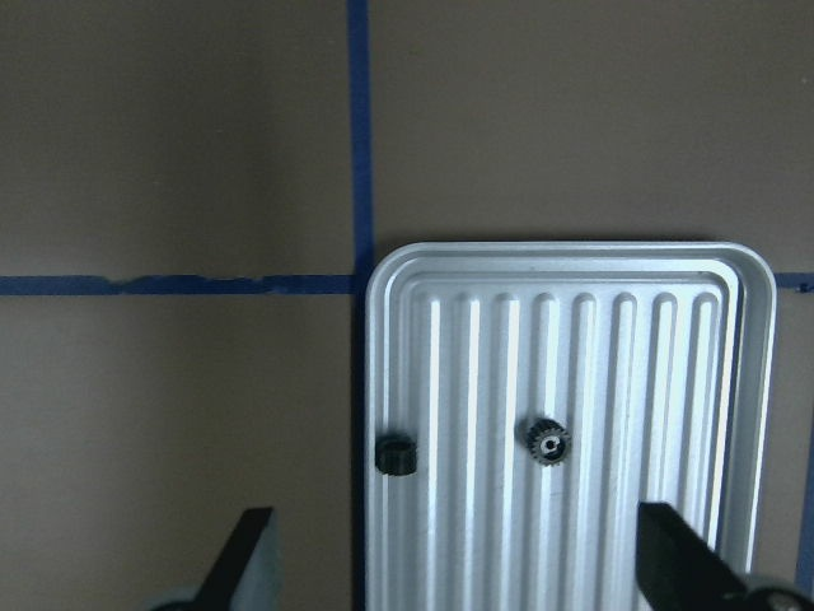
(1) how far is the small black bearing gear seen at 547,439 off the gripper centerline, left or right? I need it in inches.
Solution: The left/right gap between the gripper fingers and the small black bearing gear seen at 547,439 measures 2.3 in to the right.
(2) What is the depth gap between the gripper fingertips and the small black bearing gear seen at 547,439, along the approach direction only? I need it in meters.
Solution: The fingertips would draw level with the small black bearing gear seen at 547,439 after a forward move of 0.137 m.
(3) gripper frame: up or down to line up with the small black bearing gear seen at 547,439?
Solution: To aim directly at the small black bearing gear seen at 547,439, the end effector must shift, in its own frame, down.
